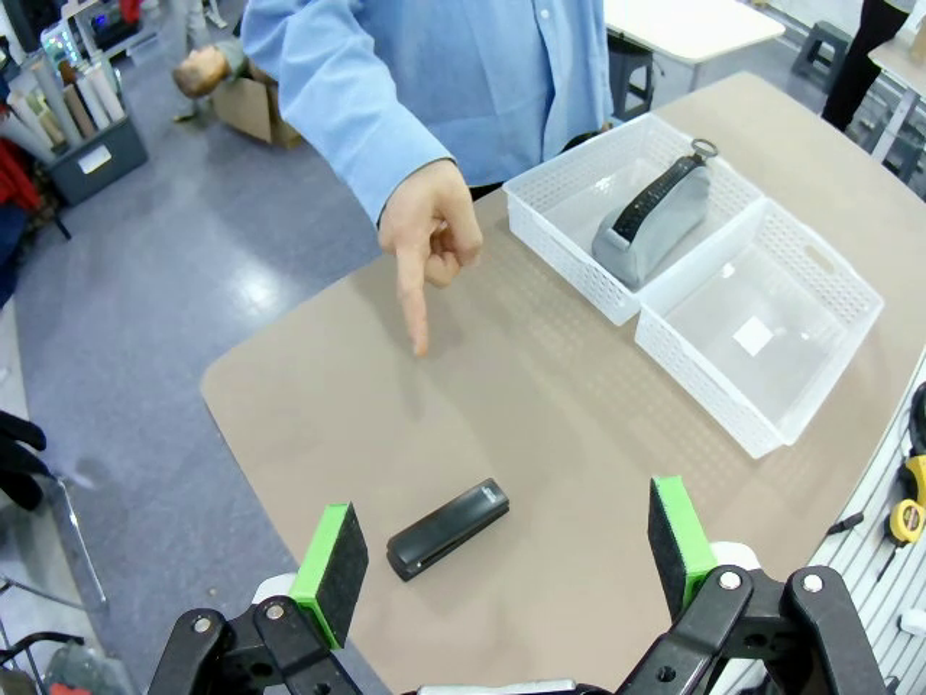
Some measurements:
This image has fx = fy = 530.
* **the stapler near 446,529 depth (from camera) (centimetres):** 43.3
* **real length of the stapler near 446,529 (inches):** 4.6
